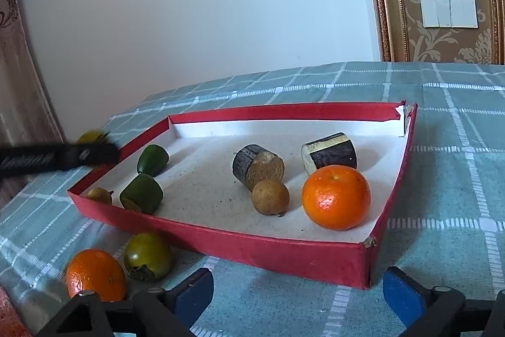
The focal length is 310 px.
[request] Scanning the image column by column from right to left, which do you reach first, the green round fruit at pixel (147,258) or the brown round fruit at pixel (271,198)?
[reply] the brown round fruit
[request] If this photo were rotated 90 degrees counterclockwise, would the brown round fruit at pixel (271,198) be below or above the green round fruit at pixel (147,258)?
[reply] above
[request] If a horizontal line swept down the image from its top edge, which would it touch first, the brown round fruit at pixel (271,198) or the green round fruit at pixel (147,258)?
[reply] the brown round fruit
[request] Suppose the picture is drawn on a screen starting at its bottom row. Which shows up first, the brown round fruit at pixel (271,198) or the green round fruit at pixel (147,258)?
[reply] the green round fruit
